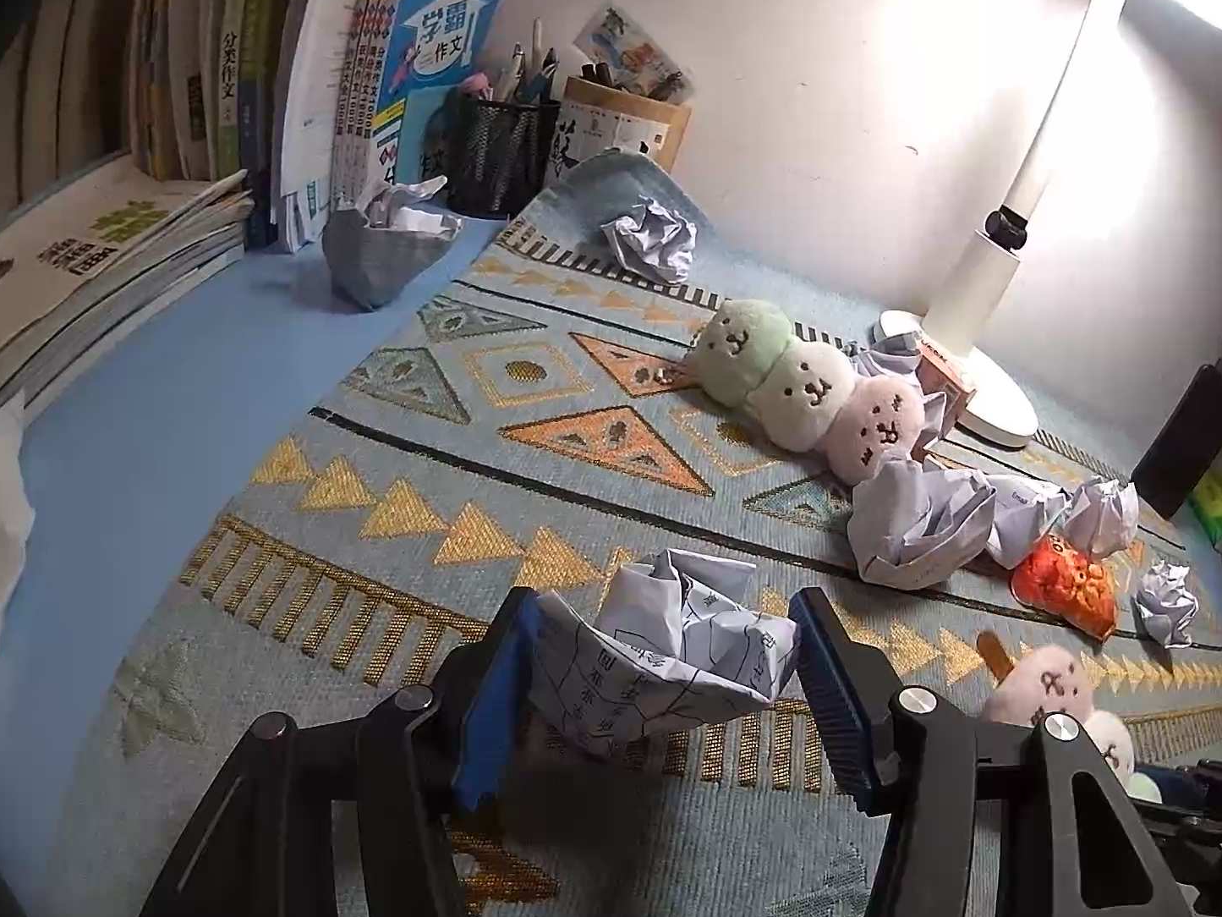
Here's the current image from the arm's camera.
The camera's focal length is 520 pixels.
After a horizontal flip (left swapped with right), which half of the image would the white cat plush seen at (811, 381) be in, left or right?
=> Left
Assuming x increases rightward, does the white cat plush have a larger x-coordinate than the image's centre pixel?
=> Yes
